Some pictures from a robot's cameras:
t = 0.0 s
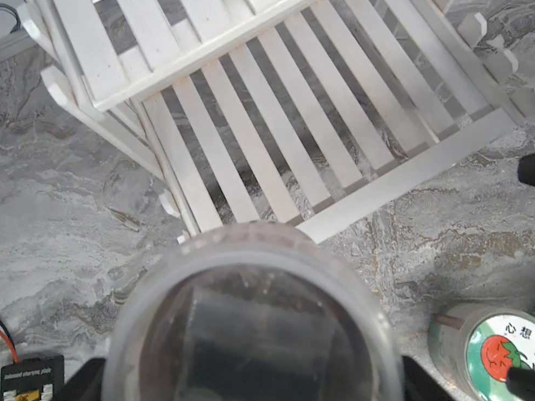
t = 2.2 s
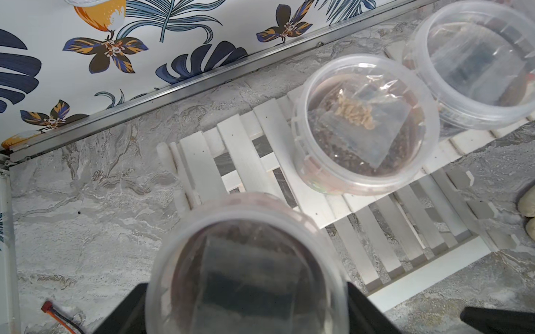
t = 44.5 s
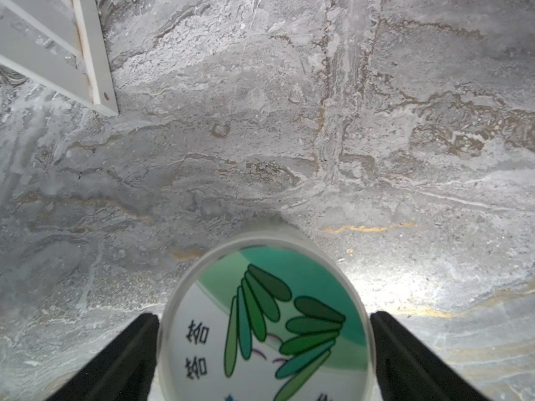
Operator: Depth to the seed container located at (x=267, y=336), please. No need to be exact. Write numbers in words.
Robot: nine centimetres
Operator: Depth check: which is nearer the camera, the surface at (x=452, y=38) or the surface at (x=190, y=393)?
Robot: the surface at (x=190, y=393)
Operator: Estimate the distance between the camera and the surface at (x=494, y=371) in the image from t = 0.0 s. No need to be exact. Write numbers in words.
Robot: thirty-three centimetres
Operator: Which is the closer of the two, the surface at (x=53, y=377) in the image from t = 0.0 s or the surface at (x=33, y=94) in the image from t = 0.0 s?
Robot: the surface at (x=53, y=377) in the image from t = 0.0 s
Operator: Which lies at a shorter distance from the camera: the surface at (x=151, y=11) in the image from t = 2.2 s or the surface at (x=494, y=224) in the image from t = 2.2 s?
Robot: the surface at (x=494, y=224) in the image from t = 2.2 s
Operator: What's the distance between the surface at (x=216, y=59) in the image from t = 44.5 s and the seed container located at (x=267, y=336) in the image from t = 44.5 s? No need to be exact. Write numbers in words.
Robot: eighteen centimetres
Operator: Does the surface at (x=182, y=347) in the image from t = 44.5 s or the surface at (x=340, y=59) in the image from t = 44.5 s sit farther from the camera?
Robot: the surface at (x=340, y=59) in the image from t = 44.5 s
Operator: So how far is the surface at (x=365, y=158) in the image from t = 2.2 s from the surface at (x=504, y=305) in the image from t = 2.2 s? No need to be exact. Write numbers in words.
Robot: forty-nine centimetres
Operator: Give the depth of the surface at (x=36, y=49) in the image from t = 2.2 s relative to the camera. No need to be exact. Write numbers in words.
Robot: thirty-four centimetres
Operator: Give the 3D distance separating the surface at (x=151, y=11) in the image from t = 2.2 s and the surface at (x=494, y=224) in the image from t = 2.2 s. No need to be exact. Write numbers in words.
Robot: fifty-three centimetres
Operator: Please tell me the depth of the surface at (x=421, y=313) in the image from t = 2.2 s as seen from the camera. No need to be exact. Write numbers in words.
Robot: forty-two centimetres
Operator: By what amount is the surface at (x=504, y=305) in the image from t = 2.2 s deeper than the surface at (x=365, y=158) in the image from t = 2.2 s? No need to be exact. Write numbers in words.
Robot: thirty-one centimetres
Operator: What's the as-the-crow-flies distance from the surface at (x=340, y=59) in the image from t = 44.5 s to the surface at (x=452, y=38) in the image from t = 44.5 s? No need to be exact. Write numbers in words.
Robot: eight centimetres
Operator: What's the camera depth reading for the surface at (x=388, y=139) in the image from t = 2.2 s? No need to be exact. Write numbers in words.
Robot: thirteen centimetres
